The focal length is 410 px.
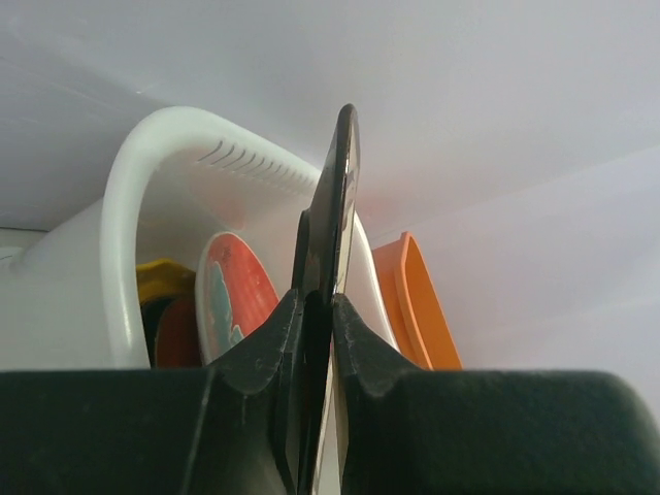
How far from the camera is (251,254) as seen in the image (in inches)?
16.00

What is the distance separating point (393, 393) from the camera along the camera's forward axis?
3.8cm

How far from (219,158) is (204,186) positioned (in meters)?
0.034

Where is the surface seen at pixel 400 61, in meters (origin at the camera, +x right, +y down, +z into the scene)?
(0.044, -0.105, 0.223)

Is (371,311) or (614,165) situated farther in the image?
(614,165)

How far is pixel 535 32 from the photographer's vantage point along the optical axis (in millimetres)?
243

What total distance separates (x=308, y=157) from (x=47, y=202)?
175 millimetres

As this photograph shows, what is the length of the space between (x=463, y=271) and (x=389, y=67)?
61.9 centimetres

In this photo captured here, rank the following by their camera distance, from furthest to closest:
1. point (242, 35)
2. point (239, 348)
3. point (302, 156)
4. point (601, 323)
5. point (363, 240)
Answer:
point (601, 323), point (363, 240), point (302, 156), point (242, 35), point (239, 348)

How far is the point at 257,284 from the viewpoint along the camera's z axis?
0.416 m

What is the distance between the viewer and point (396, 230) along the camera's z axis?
31.49 inches

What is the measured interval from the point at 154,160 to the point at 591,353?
800mm

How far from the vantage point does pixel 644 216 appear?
68.3 cm

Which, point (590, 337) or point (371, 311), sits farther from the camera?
point (590, 337)

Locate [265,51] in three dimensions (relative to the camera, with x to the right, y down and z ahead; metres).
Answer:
(-0.025, -0.088, 0.177)

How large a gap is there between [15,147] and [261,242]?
0.809 feet

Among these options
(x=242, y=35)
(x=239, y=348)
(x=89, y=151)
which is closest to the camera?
(x=239, y=348)

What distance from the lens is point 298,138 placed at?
0.893 feet

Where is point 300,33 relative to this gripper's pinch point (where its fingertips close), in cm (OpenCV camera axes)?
(-0.8, -11.1, 2.2)

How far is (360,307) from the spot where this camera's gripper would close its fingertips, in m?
0.292

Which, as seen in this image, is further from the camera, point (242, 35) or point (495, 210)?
point (495, 210)

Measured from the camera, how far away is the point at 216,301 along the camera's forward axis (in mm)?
319

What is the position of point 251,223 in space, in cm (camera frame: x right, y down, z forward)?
(-6.3, -2.5, 36.0)

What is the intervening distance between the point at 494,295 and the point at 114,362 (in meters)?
0.752

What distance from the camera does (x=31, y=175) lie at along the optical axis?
0.667 ft

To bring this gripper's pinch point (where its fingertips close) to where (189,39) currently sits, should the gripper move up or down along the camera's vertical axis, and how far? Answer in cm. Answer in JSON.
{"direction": "up", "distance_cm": 10.0}

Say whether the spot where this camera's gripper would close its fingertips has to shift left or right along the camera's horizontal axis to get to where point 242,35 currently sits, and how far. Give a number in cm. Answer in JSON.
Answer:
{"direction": "left", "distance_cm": 3.1}
